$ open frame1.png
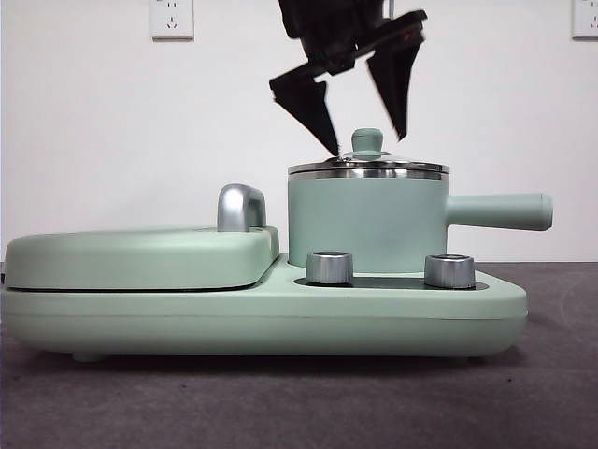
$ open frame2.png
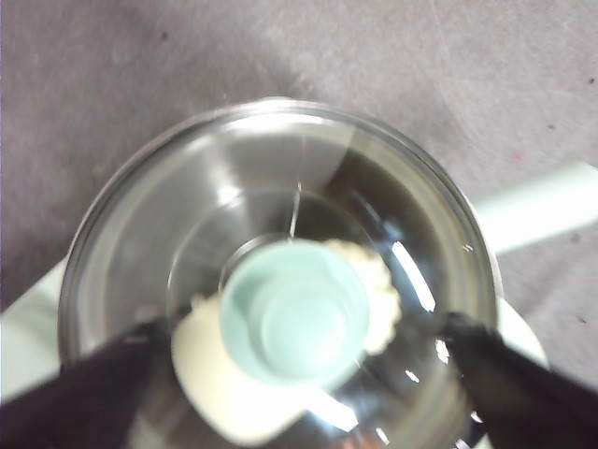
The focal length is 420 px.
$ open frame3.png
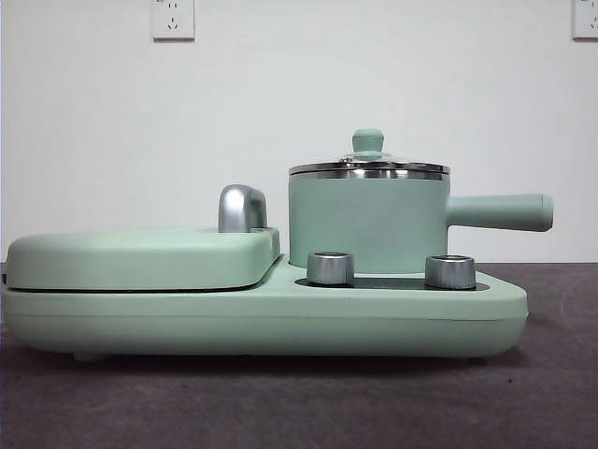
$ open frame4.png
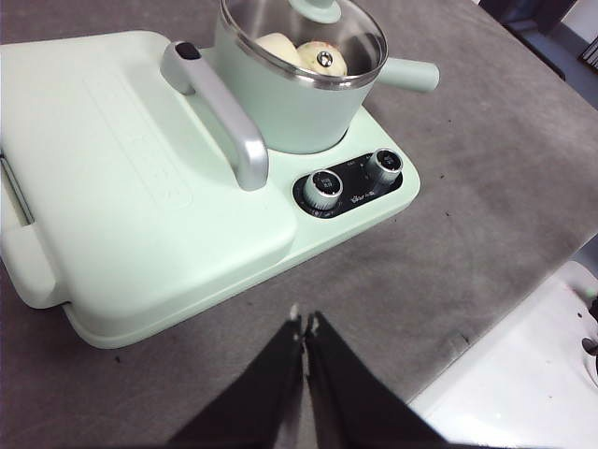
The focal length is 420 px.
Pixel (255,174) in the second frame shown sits 7.2 inches from the camera.
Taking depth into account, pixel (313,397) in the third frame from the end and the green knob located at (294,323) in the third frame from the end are 3.2 inches apart.
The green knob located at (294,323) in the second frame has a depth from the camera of 4.4 inches.
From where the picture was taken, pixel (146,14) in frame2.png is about 11.7 inches away.
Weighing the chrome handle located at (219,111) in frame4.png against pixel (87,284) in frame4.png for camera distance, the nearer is pixel (87,284) in frame4.png.
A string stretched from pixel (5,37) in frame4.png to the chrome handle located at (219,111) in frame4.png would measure 12.3 inches.
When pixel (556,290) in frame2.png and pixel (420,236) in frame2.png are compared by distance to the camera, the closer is pixel (420,236) in frame2.png.
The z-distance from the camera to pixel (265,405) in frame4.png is 3.0 inches.
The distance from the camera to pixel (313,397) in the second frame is 7.0 inches.
